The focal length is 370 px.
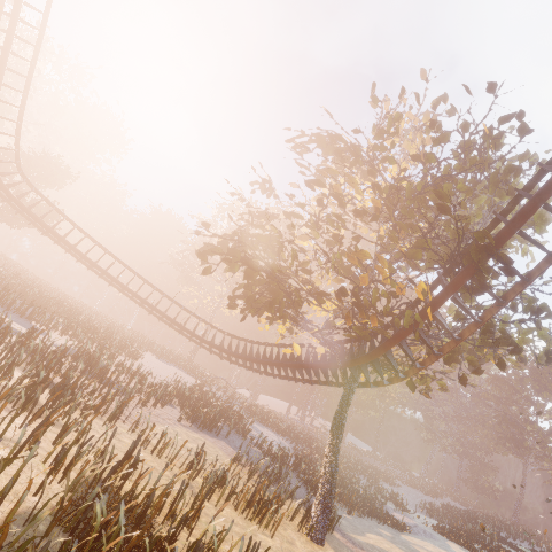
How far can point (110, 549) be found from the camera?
702 cm

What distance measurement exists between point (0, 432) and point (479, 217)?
54.5 feet

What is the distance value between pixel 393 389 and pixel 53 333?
49.6 meters

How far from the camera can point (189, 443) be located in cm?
1665

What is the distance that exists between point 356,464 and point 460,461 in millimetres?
43003

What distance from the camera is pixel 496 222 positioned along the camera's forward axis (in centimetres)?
1161

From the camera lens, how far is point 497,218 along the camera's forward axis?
38.1ft

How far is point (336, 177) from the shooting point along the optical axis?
16.8m

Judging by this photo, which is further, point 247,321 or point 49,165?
point 247,321

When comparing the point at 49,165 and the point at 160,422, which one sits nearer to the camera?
the point at 160,422

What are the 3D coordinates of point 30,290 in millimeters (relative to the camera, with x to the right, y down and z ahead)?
(-19848, 1275, 30508)

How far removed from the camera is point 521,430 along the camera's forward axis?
51.9 metres

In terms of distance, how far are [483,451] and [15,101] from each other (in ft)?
312

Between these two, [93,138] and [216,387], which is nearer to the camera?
[216,387]

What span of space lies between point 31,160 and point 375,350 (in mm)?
35453

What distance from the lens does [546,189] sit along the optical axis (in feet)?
31.8

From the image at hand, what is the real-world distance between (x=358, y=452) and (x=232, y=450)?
65.1 m

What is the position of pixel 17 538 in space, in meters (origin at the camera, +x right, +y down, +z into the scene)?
(-3.93, 4.02, 5.63)

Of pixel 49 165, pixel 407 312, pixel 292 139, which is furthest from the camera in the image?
pixel 49 165

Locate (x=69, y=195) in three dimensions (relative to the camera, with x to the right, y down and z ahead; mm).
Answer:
(-34529, -13365, 63431)

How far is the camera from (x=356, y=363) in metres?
15.3

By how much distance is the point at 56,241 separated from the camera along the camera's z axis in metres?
27.1

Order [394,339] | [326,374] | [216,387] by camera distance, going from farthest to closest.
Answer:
[216,387]
[326,374]
[394,339]
